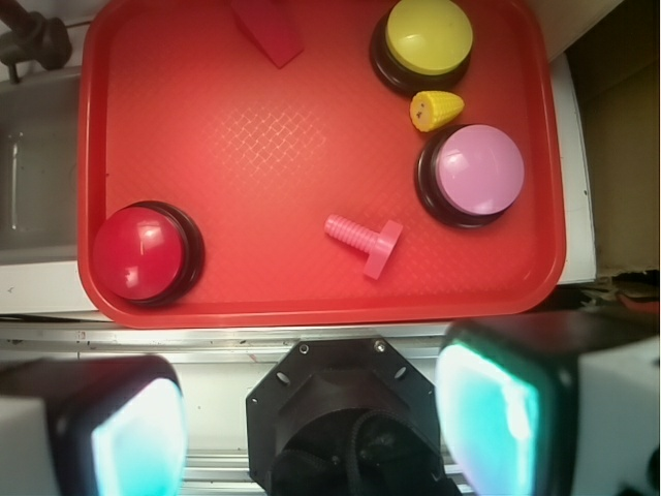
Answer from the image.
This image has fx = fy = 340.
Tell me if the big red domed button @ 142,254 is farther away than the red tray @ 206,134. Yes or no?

no

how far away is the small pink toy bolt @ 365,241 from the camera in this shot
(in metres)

It's 0.269 metres away.

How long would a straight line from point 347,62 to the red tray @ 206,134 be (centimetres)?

About 14.0 centimetres.

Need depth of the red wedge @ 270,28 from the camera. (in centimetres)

Looks like 28.9 centimetres.

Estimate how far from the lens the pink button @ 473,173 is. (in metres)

The camera is 0.261 metres from the pink button @ 473,173.

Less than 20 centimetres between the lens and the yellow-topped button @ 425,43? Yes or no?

no

